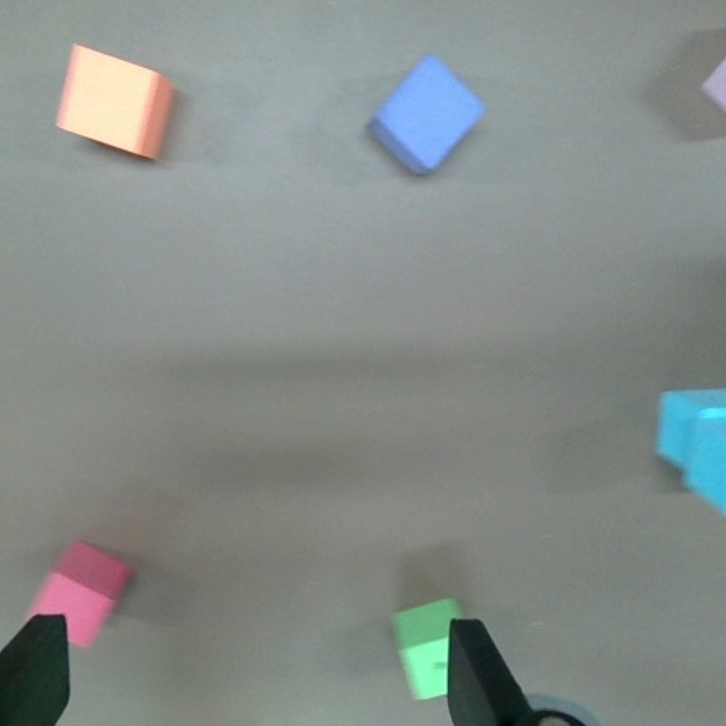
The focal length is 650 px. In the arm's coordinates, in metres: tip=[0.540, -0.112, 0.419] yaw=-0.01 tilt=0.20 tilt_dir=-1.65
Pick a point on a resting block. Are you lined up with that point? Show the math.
Resting block: at (117, 102)
Going straight down, the gripper lands at: (296, 324)
Offset right in the picture: about -0.126 m
Offset up in the picture: about 0.178 m
Picture right, in the arm's axes = (cos(yaw), sin(yaw)) = (cos(-0.01), sin(-0.01)) = (1.000, -0.010)
Picture up, in the arm's axes = (-sin(yaw), cos(yaw)) = (0.010, 1.000)
Move = offset right * picture right + offset up * picture up = -0.126 * (1.000, -0.010) + 0.178 * (0.010, 1.000) = (-0.124, 0.179) m
Target = tip + move = (0.540, -0.112) + (-0.124, 0.179) = (0.416, 0.067) m
Length of the move = sqrt((-0.124)^2 + 0.179^2) = 0.218 m
Lined up (within 0.02 m)? 0.218 >= 0.02, so no
